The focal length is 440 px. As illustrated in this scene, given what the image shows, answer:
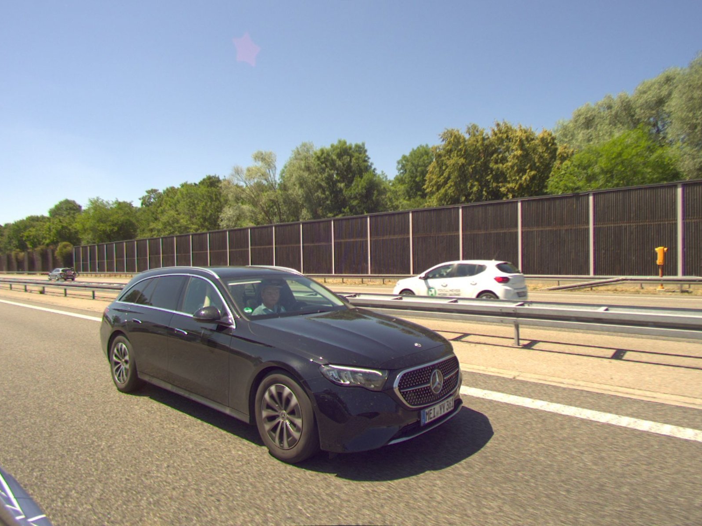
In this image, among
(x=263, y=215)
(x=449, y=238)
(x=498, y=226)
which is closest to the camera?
(x=498, y=226)

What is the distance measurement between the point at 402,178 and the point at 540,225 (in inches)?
1555

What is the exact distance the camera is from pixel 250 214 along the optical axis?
213 ft

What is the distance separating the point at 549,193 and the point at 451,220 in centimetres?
646

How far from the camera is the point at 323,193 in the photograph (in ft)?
179

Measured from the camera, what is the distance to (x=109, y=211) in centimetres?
7611

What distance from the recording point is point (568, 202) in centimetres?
2540

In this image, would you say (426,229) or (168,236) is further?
(168,236)

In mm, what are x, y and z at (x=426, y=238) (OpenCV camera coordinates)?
(5407, -1719, 31613)

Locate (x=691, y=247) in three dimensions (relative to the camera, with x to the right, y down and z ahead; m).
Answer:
(16.86, -0.75, 21.81)

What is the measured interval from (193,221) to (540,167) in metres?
55.8

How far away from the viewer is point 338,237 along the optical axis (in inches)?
1467

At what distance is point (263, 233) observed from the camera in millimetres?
43950

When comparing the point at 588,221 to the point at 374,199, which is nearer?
the point at 588,221

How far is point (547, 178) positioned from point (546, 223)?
5332mm

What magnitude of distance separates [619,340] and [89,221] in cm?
8405

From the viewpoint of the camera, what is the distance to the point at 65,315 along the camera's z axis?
13.5 metres

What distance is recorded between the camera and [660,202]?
22554mm

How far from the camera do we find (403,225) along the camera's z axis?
3278 centimetres

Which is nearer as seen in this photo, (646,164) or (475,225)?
(646,164)

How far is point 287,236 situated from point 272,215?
90.3 ft

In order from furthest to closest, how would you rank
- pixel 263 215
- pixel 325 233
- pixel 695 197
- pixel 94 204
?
pixel 94 204
pixel 263 215
pixel 325 233
pixel 695 197

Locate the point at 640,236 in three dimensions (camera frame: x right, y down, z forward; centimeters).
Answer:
(1524, -134, 2317)
